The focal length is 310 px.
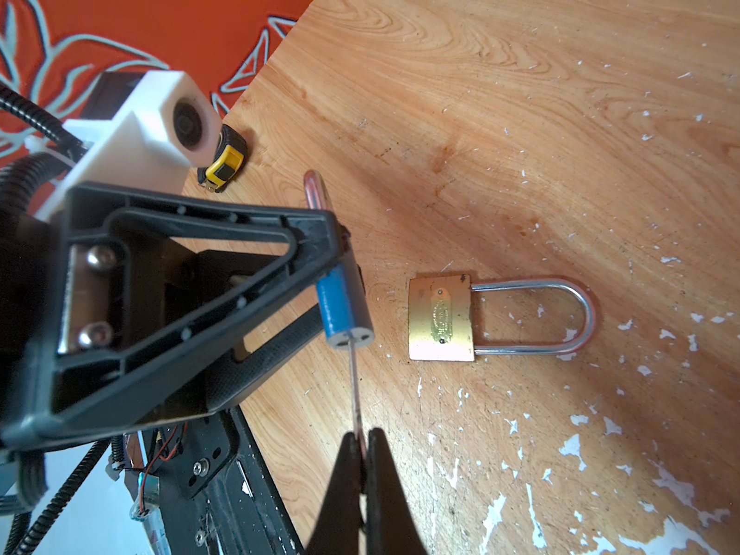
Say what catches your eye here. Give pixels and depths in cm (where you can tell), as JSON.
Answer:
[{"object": "blue padlock", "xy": [338, 308], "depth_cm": 8.9}, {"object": "key", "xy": [354, 384]}]

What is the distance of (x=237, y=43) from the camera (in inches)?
17.36

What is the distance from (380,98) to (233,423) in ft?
1.102

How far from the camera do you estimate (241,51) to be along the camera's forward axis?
17.71 inches

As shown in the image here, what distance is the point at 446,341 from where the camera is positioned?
0.216 m

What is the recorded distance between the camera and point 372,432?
93mm

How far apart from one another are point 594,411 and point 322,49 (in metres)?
0.437

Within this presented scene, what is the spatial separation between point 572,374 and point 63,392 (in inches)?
9.16

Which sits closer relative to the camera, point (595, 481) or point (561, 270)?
point (595, 481)

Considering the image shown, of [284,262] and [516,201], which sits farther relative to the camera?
[516,201]

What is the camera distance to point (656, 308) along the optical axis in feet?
0.609

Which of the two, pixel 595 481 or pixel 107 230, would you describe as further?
pixel 595 481

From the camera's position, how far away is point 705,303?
0.178 metres

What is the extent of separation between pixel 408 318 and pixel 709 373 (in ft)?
0.542

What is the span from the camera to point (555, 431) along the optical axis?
19.1 centimetres

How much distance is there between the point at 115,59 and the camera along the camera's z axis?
37.3 centimetres

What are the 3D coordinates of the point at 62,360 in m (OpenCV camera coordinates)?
(-0.072, 0.018, 0.072)

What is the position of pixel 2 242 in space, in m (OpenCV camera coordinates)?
(-0.093, -0.008, 0.076)
